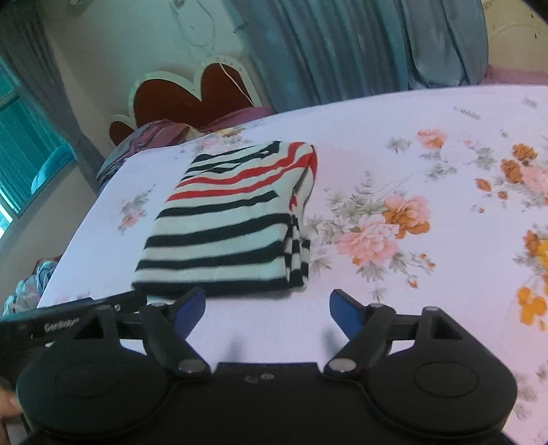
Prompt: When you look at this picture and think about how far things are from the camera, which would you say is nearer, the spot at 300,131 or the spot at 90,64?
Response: The spot at 300,131, it seems.

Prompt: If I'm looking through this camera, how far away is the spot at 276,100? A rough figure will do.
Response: Close to 1451mm.

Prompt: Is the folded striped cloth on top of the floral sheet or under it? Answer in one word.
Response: On

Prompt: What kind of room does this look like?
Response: It looks like a bedroom, with a bed in front of a curtain.

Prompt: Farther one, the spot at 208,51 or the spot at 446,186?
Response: The spot at 208,51, it's more distant.

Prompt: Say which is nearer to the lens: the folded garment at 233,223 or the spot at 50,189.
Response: The folded garment at 233,223 is nearer the lens.

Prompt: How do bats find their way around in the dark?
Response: Many bats use echolocation, making high-pitched sounds and listening for the echoes.

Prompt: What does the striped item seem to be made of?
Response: It seems to be made of soft fabric.

